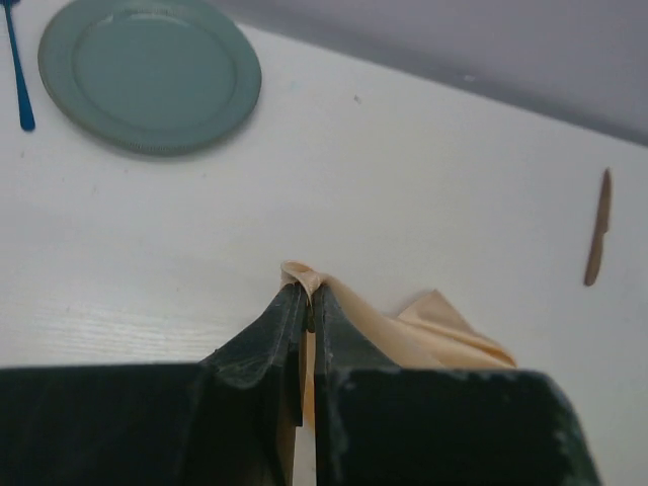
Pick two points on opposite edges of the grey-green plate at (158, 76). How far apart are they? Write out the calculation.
Actual size: about 22.0 cm
Opposite edges: (42, 77), (260, 77)
Apparent size = 260 - 42 = 218 px
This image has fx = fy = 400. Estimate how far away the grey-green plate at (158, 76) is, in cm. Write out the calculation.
Distance from the camera = focal length * actual size / apparent size = 400 * 22.0 / 218 = 40.4 cm
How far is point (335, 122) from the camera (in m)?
0.492
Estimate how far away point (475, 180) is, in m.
0.527
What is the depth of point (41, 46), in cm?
39.6
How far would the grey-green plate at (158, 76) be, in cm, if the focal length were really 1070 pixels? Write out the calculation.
Distance from the camera = focal length * actual size / apparent size = 1070 * 22.0 / 218 = 108.0 cm
